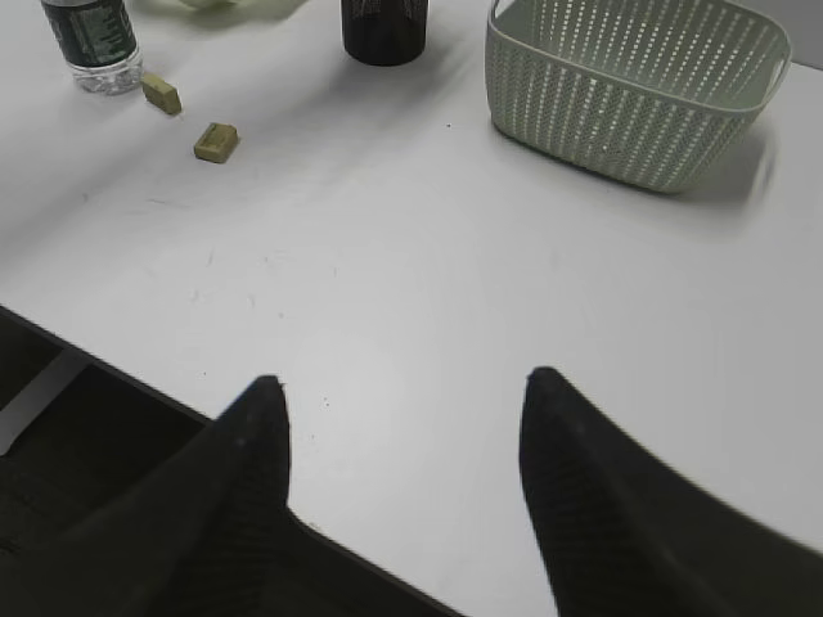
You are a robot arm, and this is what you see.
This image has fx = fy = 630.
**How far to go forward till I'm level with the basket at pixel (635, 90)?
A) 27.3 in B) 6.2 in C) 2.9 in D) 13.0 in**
D

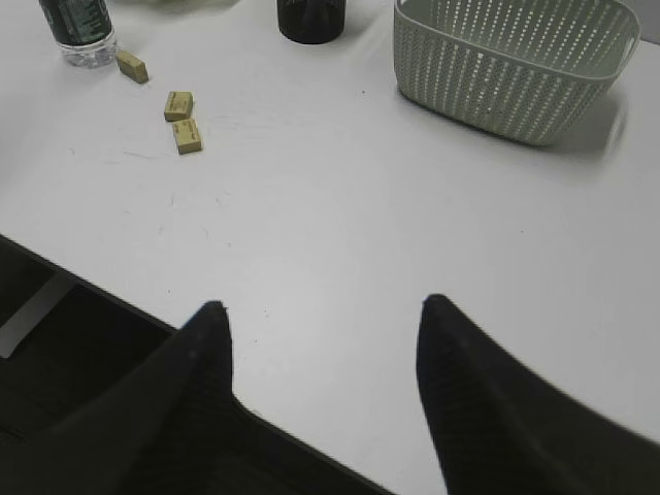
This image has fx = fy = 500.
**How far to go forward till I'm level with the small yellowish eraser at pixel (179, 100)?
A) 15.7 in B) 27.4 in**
A

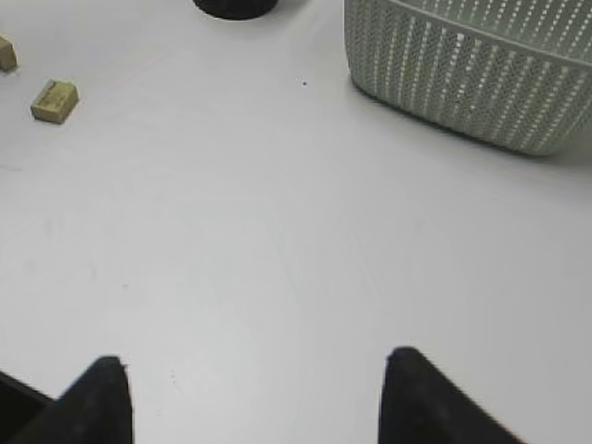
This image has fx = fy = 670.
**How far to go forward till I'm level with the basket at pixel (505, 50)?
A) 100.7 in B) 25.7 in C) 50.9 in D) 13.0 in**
D

